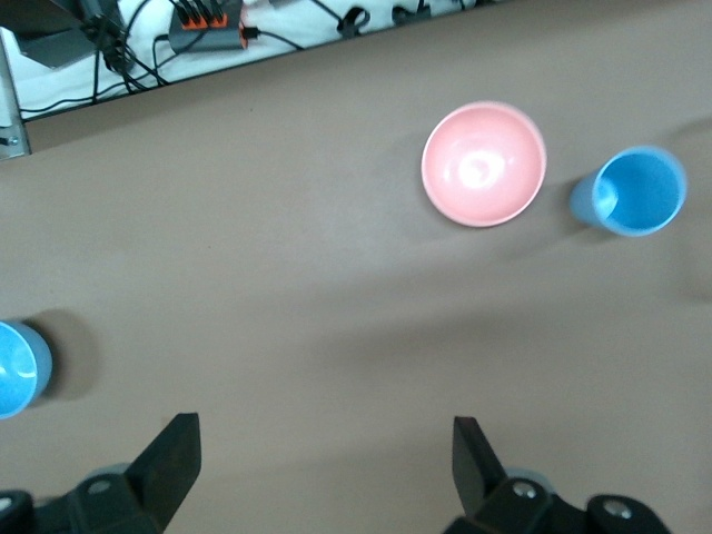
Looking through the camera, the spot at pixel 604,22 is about 51.4cm away.
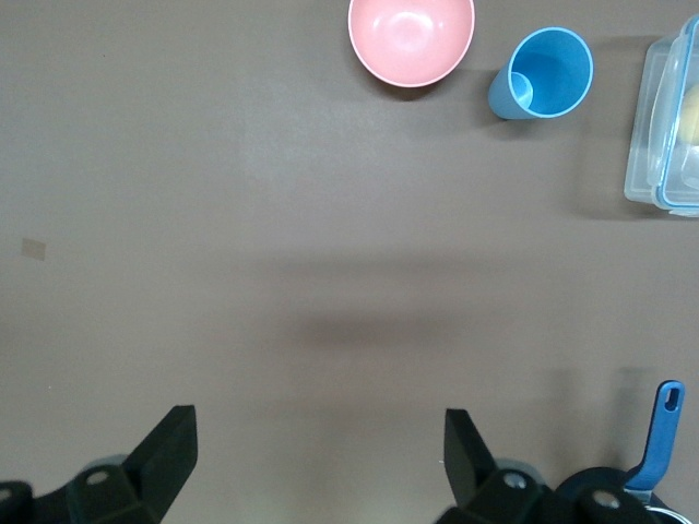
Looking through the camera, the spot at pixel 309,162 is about 53.0cm away.
